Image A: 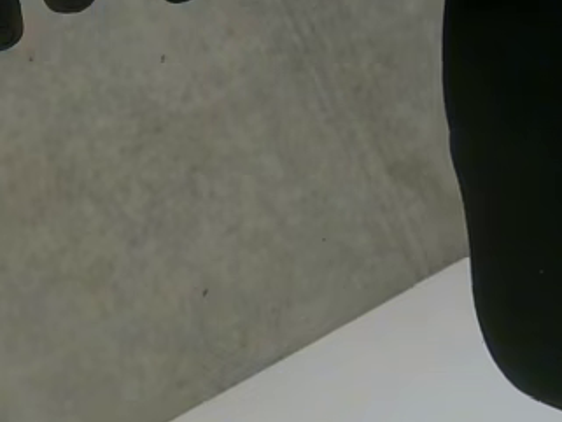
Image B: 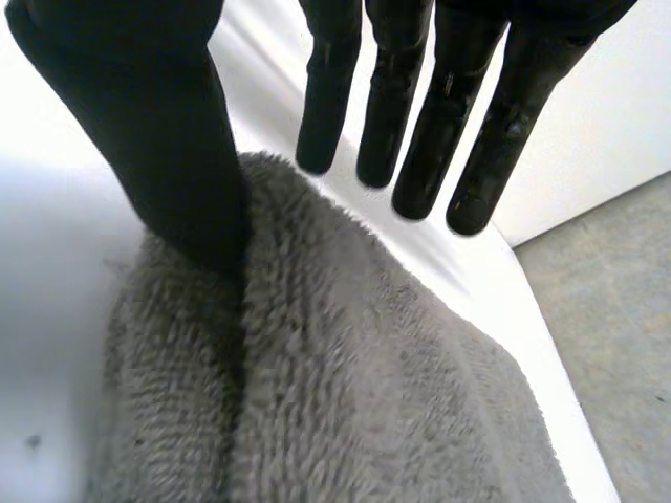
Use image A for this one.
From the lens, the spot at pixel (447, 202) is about 72.1 centimeters away.
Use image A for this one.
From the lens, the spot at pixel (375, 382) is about 55.9 centimeters away.
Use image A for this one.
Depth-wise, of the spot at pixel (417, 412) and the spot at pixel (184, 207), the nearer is the spot at pixel (417, 412).
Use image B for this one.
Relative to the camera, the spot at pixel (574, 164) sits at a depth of 71.7 centimeters.
